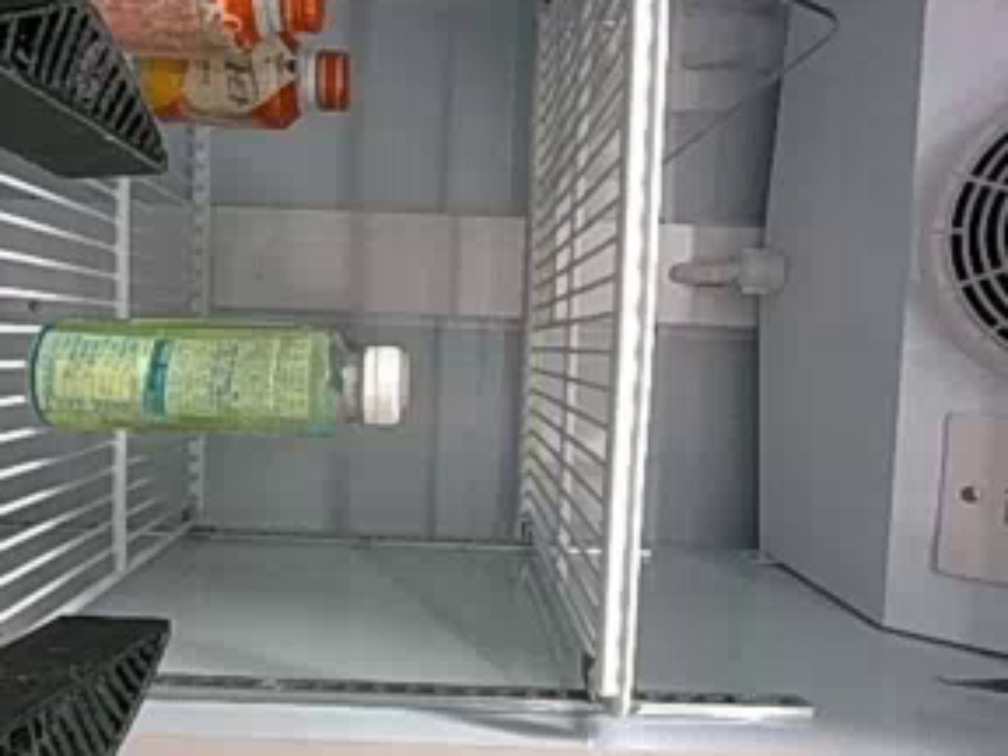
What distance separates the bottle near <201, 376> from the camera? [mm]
367
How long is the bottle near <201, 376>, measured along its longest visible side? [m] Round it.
0.18
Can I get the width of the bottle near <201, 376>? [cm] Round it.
5
